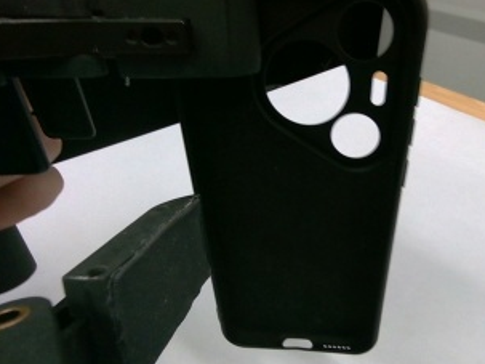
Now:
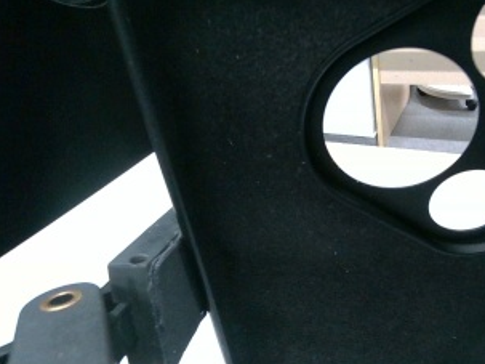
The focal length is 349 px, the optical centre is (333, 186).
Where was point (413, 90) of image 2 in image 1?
out of view
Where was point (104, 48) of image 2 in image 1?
out of view
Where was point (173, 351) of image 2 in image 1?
on the gripper
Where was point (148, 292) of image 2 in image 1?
moved
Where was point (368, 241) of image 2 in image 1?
moved
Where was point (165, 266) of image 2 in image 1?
on the gripper
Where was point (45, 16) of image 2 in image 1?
out of view
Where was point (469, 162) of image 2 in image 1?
on the gripper
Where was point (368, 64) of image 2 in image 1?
out of view
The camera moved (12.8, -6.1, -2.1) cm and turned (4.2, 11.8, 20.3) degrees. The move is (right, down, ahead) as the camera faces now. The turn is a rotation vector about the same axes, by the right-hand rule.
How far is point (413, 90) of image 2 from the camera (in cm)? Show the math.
In image 1: out of view, so can't triangulate
Estimated depth ≈ 214.7 cm
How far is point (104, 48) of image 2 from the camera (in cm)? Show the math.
In image 1: out of view, so can't triangulate
Estimated depth ≈ 126.4 cm
